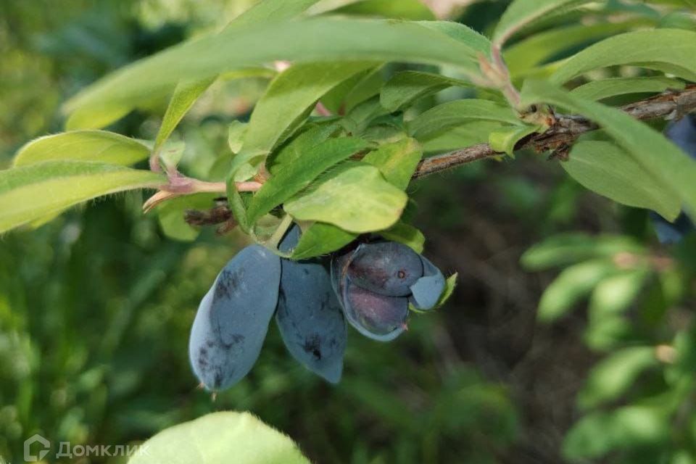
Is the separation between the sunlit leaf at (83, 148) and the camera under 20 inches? Yep.
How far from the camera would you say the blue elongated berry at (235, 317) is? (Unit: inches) 6.9 inches.
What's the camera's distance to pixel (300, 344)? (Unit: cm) 17.9 centimeters.
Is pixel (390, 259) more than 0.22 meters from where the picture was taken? Nope.
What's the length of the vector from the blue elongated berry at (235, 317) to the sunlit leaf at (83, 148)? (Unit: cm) 3.5 centimeters.
